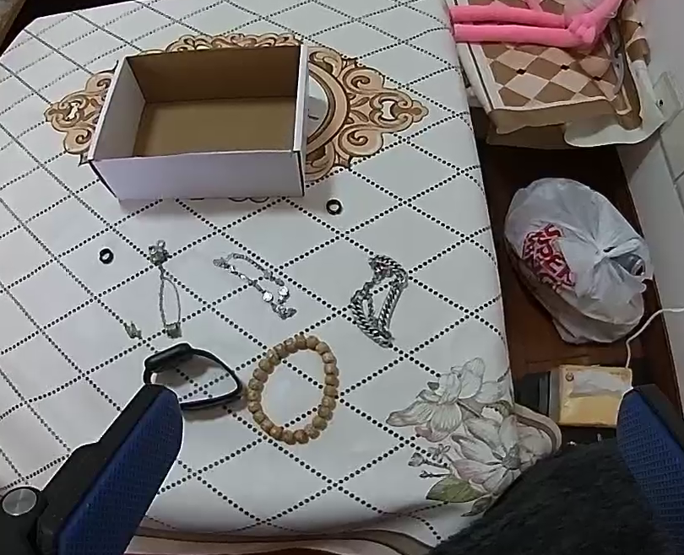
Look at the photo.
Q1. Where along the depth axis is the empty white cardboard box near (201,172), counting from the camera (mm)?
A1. 410 mm or so.

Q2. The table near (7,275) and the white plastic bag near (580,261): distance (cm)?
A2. It comes to 72.7 cm.

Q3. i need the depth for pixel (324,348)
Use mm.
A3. The depth is 397 mm.

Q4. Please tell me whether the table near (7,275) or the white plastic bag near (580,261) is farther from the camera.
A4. The white plastic bag, it's more distant.

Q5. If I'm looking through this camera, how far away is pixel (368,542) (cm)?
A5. I'd estimate 39.3 cm.

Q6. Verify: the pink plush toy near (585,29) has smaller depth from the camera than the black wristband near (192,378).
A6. No

